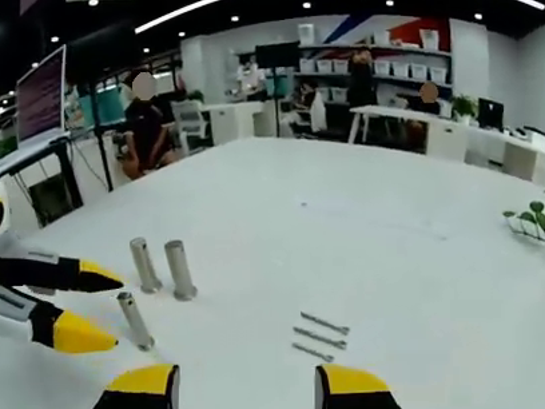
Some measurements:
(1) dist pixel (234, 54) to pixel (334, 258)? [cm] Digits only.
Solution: 613.8
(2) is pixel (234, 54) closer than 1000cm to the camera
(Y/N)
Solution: Y.
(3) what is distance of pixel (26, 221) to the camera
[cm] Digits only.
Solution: 144.1
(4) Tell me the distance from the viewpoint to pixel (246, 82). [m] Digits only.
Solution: 4.635
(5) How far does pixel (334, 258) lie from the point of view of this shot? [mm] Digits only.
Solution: 348
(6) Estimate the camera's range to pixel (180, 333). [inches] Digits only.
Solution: 9.3
